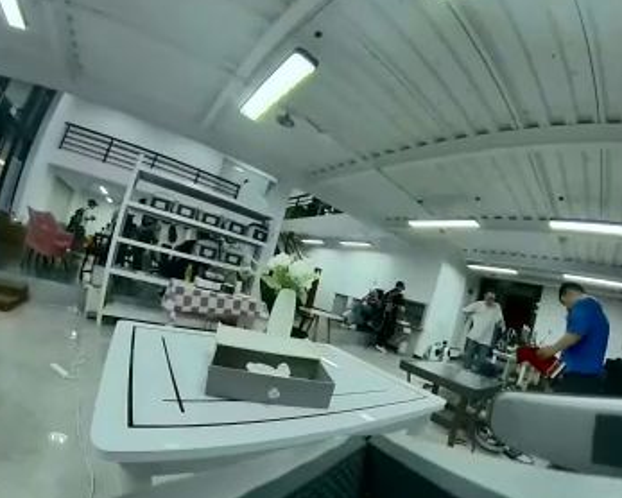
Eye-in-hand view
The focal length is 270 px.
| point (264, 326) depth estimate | 7.7 feet |
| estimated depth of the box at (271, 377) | 1.4 feet |
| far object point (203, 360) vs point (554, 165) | point (554, 165) |
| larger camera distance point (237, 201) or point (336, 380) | point (237, 201) |
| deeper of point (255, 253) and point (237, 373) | point (255, 253) |
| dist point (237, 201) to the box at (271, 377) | 10.5 feet |
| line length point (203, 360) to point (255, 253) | 11.0 feet |
